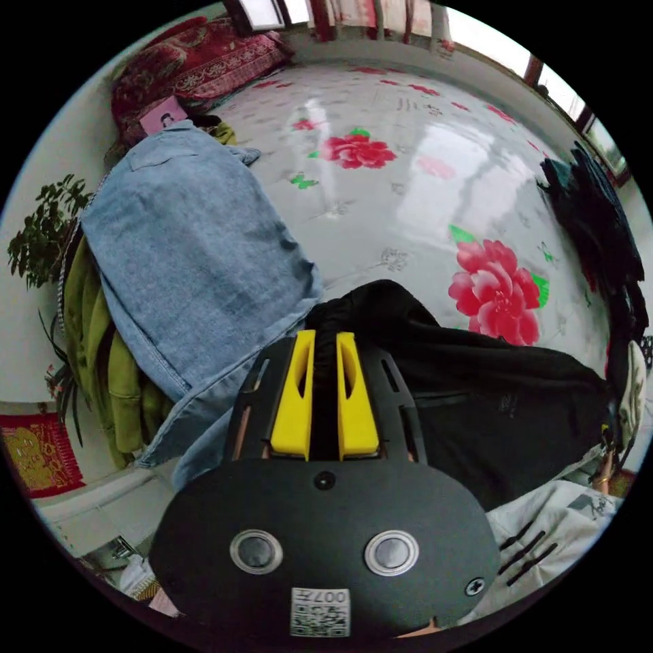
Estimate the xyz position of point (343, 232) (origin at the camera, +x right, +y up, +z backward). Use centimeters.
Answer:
(2.4, 15.4, -27.1)

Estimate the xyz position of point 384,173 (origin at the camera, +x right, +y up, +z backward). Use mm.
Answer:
(108, 303, -281)

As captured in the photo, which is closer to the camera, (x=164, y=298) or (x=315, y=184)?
(x=164, y=298)

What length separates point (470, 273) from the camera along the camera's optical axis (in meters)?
0.246

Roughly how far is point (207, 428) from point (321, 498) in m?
0.183

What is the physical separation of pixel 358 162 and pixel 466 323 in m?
0.359

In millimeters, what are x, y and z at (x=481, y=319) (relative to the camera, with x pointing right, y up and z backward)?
(236, 20, -236)

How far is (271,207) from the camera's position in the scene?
241 millimetres

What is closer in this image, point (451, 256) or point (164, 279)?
point (164, 279)

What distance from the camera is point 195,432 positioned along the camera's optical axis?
0.160 meters

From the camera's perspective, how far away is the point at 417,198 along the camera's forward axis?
27.0cm

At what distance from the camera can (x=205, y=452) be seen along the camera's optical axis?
154 mm

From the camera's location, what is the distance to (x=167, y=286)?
7.41 inches

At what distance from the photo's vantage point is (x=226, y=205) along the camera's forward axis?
218 millimetres

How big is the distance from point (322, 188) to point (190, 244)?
0.786ft

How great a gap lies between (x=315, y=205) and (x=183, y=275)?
23.3 cm

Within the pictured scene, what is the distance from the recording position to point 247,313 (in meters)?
0.239

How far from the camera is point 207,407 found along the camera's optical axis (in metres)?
0.160

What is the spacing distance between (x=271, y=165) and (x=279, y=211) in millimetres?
157

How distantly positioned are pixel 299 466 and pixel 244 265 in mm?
249
